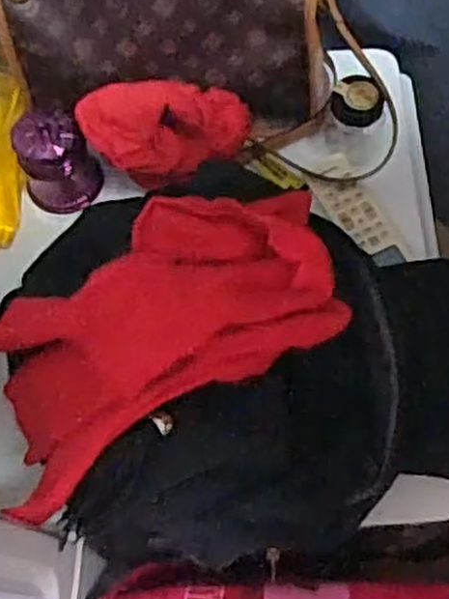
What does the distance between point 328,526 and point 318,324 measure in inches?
5.28

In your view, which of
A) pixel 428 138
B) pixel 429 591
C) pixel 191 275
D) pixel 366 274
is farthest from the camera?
pixel 428 138

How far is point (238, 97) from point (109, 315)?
30.2cm

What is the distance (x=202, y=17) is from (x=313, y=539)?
41.2cm

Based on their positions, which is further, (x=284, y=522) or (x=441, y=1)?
(x=441, y=1)

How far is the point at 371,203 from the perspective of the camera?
26.27 inches

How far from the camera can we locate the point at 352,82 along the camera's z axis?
0.658m

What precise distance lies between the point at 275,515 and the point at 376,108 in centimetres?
35.3

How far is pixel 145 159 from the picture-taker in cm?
64.1

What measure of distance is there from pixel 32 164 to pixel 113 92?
0.092m

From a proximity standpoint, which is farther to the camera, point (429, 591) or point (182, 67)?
point (182, 67)

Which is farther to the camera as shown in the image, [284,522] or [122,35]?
[122,35]

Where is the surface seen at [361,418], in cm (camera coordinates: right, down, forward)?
(10.0, 8.7, 55.6)

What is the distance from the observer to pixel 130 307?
45.5 centimetres

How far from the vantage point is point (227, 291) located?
0.467m

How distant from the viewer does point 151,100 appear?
0.632 metres

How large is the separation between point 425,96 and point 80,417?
0.516m

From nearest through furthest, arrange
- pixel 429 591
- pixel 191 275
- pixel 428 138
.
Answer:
pixel 191 275 < pixel 429 591 < pixel 428 138

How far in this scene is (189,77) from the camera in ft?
2.186

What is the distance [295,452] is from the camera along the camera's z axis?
51.0cm

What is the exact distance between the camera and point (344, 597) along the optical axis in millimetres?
534

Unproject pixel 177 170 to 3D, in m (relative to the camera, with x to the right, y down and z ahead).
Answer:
(-0.040, -0.111, 0.663)

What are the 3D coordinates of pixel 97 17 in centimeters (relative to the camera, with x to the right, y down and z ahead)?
(-10.1, -22.4, 61.7)
